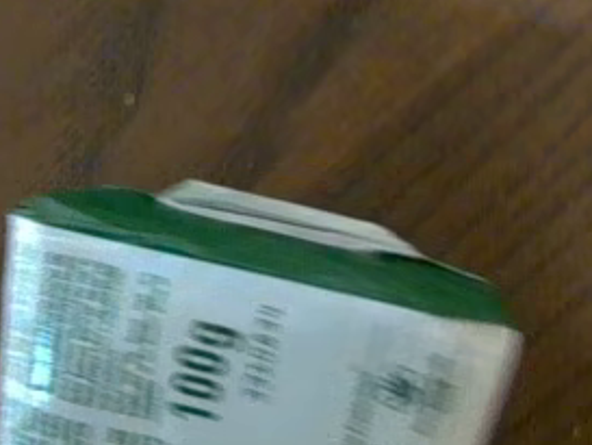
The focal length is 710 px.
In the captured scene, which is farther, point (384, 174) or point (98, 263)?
point (384, 174)

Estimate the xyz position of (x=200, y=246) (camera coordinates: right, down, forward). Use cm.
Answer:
(-0.9, 0.2, 7.1)

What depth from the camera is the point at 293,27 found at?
9.8 cm

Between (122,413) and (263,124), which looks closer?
(122,413)

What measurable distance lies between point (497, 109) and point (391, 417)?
4.7cm

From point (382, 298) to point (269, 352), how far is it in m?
0.01

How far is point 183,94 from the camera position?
0.335ft

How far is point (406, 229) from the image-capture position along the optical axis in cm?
9.7

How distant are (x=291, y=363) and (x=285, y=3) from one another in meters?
0.05

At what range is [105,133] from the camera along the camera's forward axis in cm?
10.5

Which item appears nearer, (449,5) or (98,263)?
(98,263)

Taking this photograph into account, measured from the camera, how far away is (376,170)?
0.319 feet

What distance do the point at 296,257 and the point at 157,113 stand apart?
3.9 cm

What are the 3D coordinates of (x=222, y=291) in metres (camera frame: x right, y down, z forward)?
(-0.007, 0.007, 0.069)

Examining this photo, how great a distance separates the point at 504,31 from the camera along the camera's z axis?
93mm

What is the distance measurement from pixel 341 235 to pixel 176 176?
2.6 centimetres

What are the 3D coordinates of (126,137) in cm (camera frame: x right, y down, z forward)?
(-2.4, -1.2, 10.4)

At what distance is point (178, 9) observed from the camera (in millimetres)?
102

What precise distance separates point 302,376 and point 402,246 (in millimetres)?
34

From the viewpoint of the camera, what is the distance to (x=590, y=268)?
0.303 ft

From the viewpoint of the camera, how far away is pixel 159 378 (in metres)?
0.07
